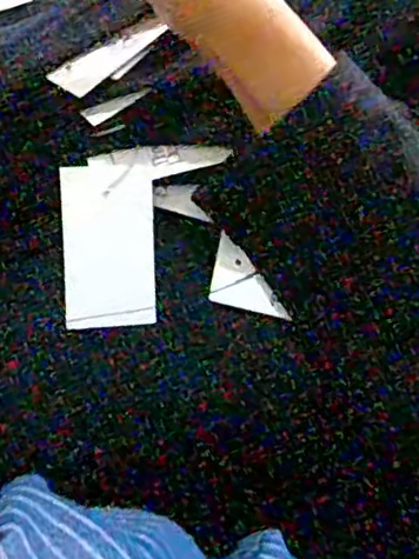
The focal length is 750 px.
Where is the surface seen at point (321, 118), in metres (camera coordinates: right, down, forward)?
(0.056, -0.081, 0.373)

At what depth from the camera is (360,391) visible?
37.5 cm

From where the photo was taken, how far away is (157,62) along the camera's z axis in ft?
1.215

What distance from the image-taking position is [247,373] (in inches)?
15.04

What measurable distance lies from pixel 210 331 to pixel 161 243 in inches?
2.00

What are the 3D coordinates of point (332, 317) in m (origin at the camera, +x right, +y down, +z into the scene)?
(0.060, 0.018, 0.381)

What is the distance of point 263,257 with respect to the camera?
0.384 m

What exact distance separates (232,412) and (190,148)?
134mm

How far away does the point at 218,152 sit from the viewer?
1.251 ft

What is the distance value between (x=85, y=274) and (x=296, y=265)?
10.6cm

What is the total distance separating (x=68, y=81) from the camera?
14.20 inches

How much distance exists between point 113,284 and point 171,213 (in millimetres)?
46

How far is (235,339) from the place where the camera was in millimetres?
383

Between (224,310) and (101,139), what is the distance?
0.349 feet

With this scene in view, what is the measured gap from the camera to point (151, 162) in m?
0.371

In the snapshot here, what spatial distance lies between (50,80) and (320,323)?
0.180 m

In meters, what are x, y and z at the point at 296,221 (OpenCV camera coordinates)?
(0.043, -0.030, 0.383)

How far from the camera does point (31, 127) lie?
1.192 ft
